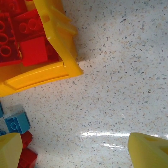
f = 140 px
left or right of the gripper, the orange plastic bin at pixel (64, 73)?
left
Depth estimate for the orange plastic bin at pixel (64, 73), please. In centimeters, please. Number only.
16.9
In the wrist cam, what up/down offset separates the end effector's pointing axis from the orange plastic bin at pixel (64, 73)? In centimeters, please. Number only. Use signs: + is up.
+1.2
